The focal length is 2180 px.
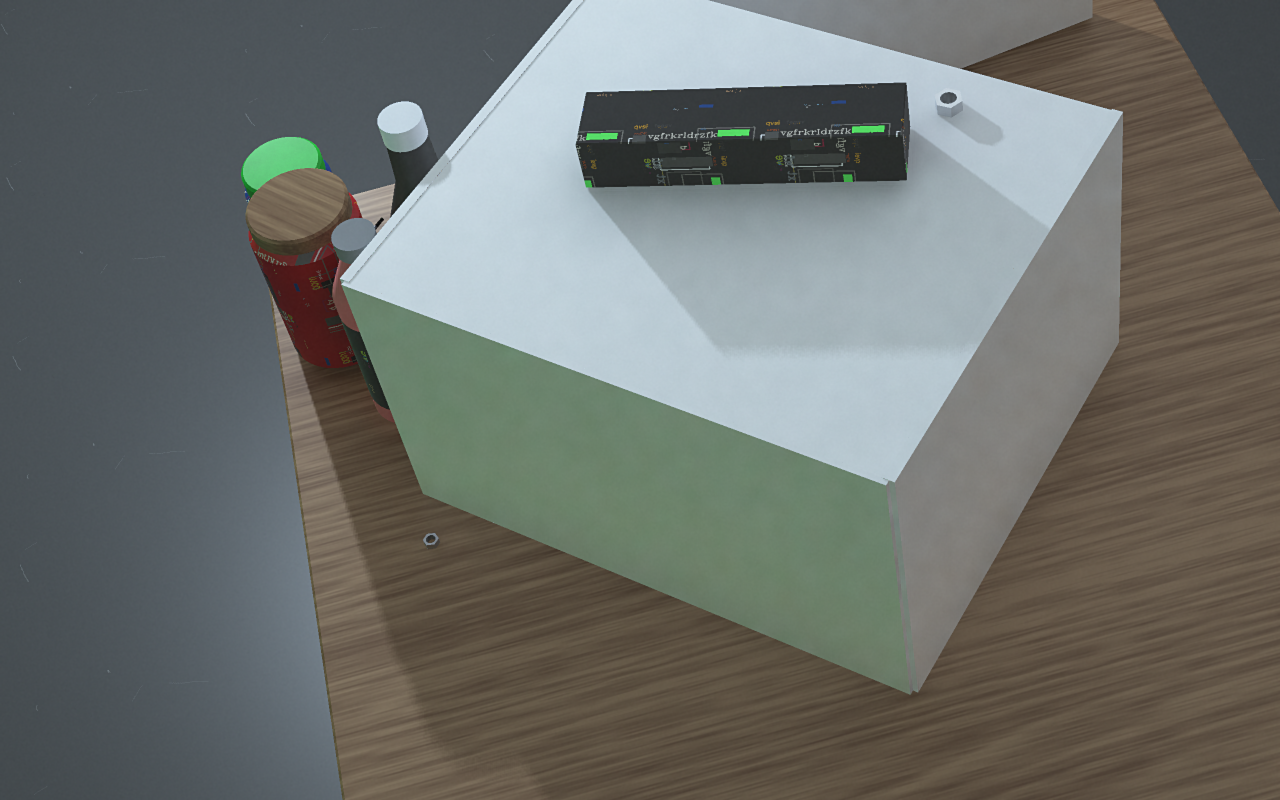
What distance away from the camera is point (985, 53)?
1696mm

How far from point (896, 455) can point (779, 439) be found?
2.63 inches

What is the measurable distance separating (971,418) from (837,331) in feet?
0.308

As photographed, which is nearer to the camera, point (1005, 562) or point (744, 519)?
point (744, 519)

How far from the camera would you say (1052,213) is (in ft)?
4.249

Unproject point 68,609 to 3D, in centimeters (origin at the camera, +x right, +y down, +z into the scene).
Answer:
(-62.0, 22.7, 236.2)

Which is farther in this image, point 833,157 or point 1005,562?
point 1005,562

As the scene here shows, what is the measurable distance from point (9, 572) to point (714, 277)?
1.355 meters

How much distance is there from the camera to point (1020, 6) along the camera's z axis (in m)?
1.674

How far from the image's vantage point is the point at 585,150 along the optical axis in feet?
4.410

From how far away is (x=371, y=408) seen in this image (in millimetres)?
1576

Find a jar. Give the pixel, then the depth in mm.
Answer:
[303,257], 1512 mm

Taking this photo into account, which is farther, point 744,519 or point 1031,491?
point 1031,491

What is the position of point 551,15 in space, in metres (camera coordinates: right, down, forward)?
(-0.116, -0.505, 2.859)

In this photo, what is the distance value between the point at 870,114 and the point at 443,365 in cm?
30.5

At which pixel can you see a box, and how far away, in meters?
[745,135], 1.322 meters

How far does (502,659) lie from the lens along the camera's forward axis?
1.421m

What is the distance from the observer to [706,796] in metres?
1.334

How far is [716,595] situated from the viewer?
1396mm
